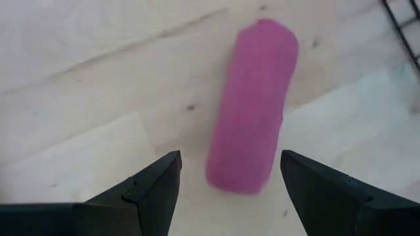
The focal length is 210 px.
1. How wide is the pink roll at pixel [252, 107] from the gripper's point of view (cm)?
4.7
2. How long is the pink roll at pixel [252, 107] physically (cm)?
12.9
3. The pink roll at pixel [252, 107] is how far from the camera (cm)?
14.5
